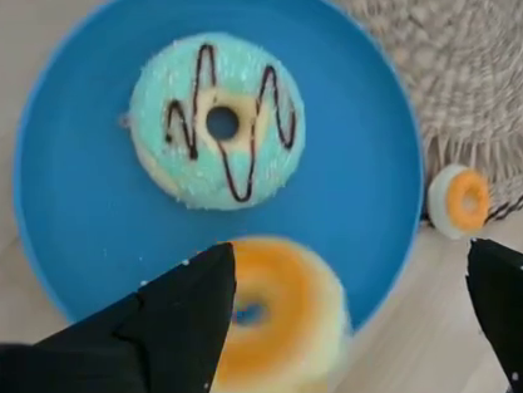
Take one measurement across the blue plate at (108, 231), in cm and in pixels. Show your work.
True size ≈ 19.5 cm
Opposite edges: (17, 141), (418, 152)
Size in the image = √((418 − 17)² + (152 − 141)²) = 401 px
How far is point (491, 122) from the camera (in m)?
0.318
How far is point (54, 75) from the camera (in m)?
0.164
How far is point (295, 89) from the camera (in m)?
0.202
